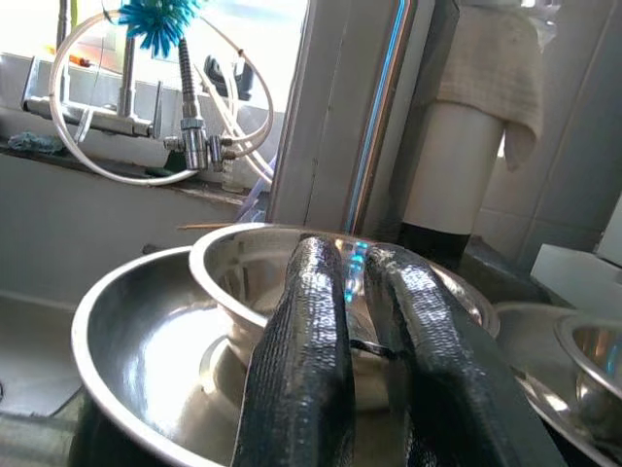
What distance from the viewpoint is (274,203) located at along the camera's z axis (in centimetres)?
34.5

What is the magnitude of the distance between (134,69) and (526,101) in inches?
19.34

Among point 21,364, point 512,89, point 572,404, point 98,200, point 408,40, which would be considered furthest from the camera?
point 98,200

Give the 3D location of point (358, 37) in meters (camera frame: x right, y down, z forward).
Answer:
(0.036, -0.140, 0.288)

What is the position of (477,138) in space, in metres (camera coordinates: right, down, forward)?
(0.183, -0.094, 0.421)

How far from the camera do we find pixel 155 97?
550 millimetres

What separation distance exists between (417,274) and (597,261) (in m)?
0.456

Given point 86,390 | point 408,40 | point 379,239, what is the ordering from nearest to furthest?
point 86,390, point 408,40, point 379,239

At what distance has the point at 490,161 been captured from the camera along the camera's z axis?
1.439ft

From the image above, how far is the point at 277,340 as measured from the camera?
2.44 inches

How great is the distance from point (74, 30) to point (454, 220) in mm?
550

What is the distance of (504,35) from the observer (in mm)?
396

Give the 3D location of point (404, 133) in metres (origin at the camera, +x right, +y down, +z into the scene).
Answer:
(0.074, -0.072, 0.303)

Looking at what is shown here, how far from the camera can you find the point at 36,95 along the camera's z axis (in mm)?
559

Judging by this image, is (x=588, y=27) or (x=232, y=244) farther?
(x=588, y=27)

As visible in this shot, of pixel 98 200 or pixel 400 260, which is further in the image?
pixel 98 200

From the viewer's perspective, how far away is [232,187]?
1.831 feet

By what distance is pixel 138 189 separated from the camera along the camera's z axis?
544 mm

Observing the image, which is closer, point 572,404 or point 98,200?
point 572,404

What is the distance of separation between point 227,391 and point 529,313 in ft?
0.652

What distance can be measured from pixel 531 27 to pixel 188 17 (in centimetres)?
35.2

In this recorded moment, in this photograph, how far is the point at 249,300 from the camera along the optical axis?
202mm

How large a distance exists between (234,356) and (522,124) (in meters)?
0.379
